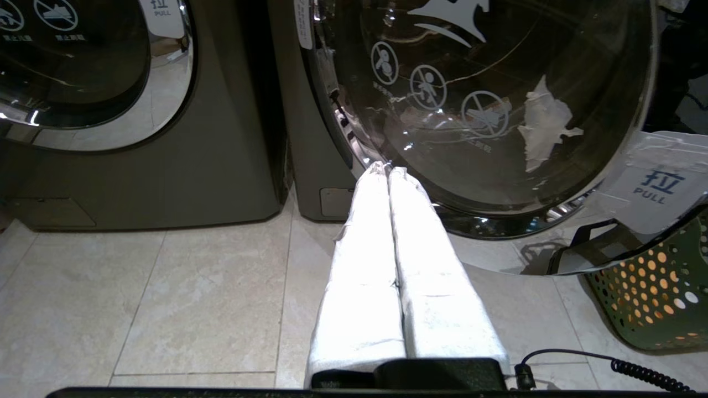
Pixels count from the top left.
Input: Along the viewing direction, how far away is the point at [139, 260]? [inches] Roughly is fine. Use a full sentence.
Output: Along the camera's viewing axis, the point at [139, 260] is 34 in out.
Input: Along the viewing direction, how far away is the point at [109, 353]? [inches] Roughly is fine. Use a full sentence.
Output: Along the camera's viewing axis, the point at [109, 353] is 29 in out.
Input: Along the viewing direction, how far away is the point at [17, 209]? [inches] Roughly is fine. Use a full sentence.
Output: Along the camera's viewing axis, the point at [17, 209] is 33 in out.
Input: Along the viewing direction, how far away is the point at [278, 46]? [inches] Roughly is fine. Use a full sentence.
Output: Along the camera's viewing axis, the point at [278, 46] is 23 in out.
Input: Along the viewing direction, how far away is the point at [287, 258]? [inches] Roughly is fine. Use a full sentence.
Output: Along the camera's viewing axis, the point at [287, 258] is 34 in out.
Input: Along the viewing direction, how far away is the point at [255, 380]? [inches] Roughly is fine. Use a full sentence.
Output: Along the camera's viewing axis, the point at [255, 380] is 27 in out.
